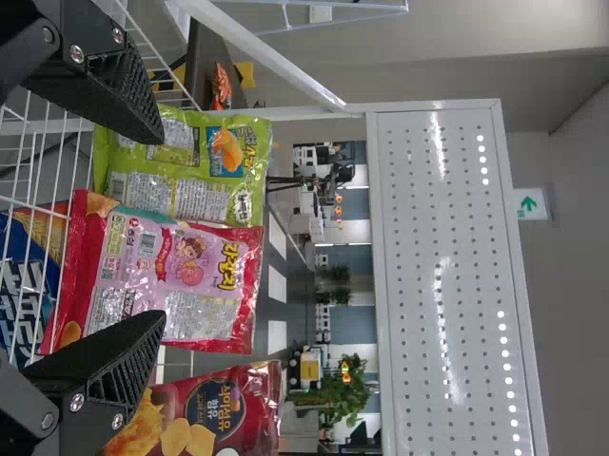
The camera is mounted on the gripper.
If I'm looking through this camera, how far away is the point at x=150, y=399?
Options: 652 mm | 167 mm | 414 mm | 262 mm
414 mm
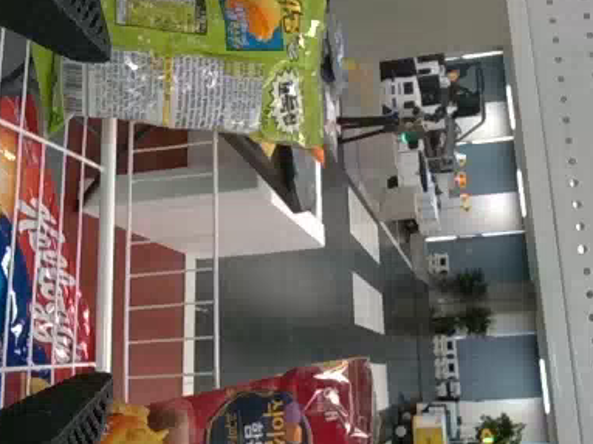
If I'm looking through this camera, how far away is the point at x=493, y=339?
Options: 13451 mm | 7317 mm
7317 mm
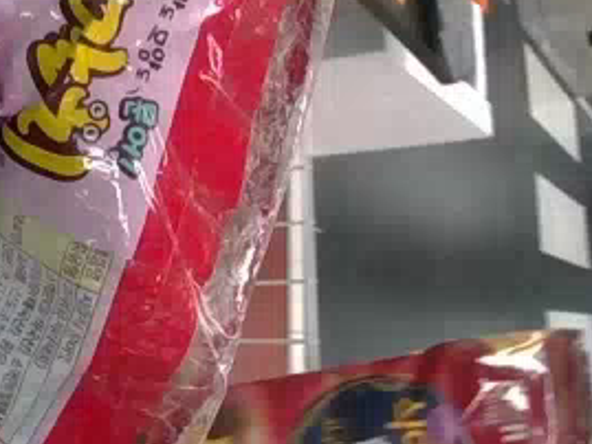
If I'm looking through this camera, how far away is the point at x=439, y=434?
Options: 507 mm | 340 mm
340 mm
